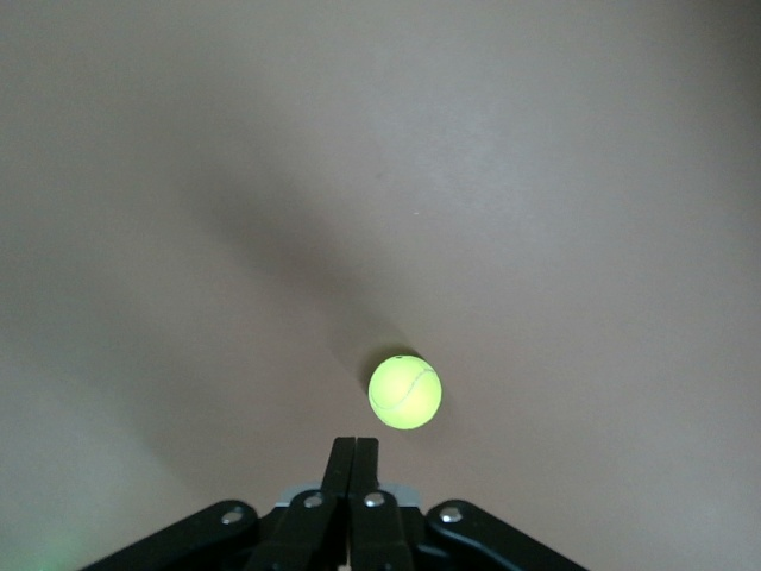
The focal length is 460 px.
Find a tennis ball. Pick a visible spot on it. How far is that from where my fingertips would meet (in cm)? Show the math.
Where the fingertips would meet: pixel (355, 465), depth ~ 16.4 cm
Tennis ball: pixel (406, 386), depth ~ 40.4 cm
Forward = object depth - fingertip depth = 40.4 - 16.4 = 24.0 cm
Right of the fingertips ~ 2.9 cm
Down from the fingertips ~ 2.1 cm
Distance = sqrt(forward**2 + right**2 + down**2) = sqrt(24.0**2 + 2.9**2 + 2.1**2) = 24.3 cm
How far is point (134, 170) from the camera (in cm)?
40.5
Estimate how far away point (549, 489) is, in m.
0.49
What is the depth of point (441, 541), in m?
0.10
